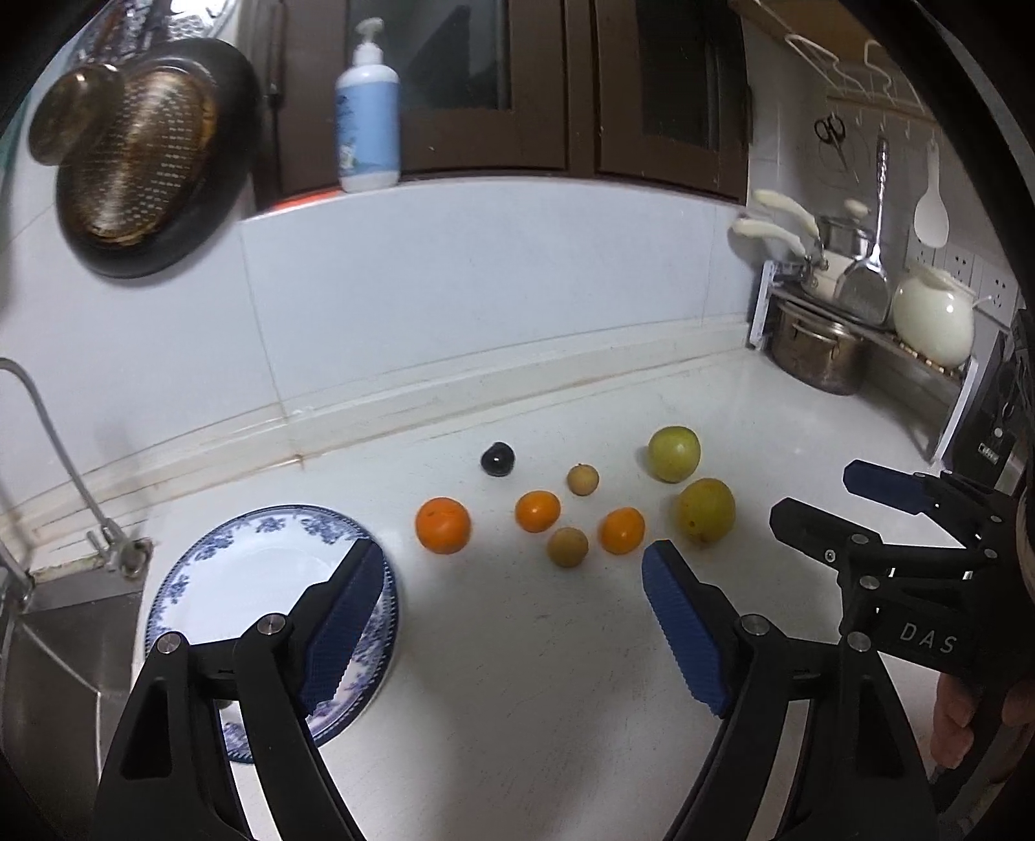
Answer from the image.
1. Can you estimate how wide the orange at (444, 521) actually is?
0.039 metres
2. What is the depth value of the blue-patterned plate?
Maybe 0.256 metres.
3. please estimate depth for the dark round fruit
0.340 metres or so.
